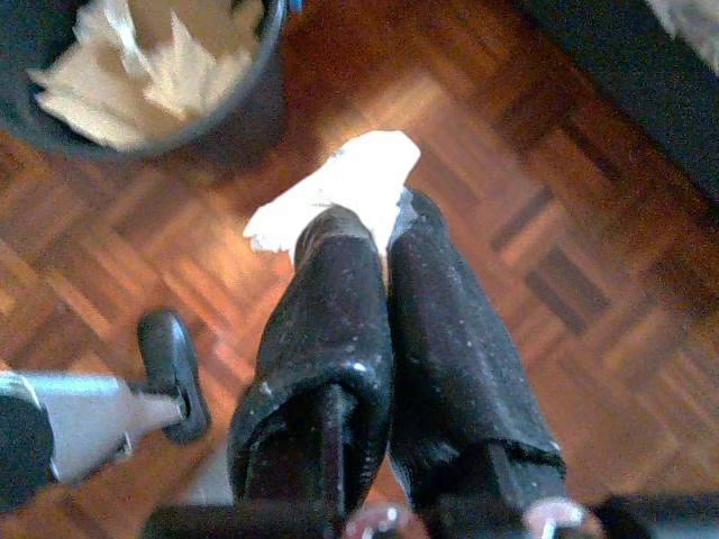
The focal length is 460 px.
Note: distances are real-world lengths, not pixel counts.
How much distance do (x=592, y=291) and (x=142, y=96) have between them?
2.154 ft

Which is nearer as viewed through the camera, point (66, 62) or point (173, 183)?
point (66, 62)

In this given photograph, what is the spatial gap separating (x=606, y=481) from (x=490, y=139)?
1.765ft

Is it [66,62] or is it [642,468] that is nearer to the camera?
[66,62]

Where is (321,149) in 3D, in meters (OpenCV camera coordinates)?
(-0.054, -0.166, 0.660)

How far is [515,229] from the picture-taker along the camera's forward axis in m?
0.676

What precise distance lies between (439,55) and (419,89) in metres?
0.057

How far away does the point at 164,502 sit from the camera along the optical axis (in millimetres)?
643

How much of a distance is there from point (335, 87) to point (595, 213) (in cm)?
42.8

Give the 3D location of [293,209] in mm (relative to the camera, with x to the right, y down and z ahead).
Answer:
(-12, -10, 85)

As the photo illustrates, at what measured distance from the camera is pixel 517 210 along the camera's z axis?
26.58 inches

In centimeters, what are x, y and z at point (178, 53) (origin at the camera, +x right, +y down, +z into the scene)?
(-19.8, -23.1, 49.6)

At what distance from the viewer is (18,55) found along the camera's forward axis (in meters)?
0.441

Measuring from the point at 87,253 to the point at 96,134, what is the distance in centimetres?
26.3

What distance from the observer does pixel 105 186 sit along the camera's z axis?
2.135 ft

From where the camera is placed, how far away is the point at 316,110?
0.657 metres

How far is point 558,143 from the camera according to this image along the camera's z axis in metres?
0.671

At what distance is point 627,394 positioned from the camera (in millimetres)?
680

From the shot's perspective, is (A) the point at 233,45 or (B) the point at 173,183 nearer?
(A) the point at 233,45

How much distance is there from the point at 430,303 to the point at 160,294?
0.663 meters

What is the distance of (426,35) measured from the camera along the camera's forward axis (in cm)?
66.0
